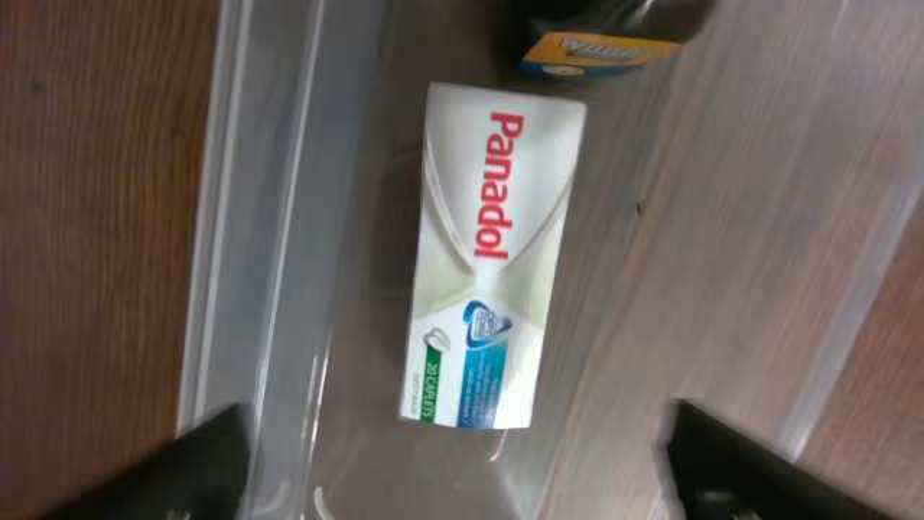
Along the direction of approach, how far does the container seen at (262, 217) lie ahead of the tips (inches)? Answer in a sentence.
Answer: Along the tool axis, the container seen at (262, 217) sits beyond the tool tip by 4 inches.
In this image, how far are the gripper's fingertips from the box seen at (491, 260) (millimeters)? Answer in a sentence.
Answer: The gap from the gripper tips to the box seen at (491, 260) is around 77 millimeters.
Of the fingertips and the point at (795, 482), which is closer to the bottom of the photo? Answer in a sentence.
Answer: The point at (795, 482) is closer to the bottom edge than the fingertips.
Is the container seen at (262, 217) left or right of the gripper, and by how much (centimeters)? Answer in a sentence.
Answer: Taken left-right from the claw, the container seen at (262, 217) is located 8 centimeters to the left.
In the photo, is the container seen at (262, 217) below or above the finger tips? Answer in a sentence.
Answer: The container seen at (262, 217) appears above the finger tips in the photo.
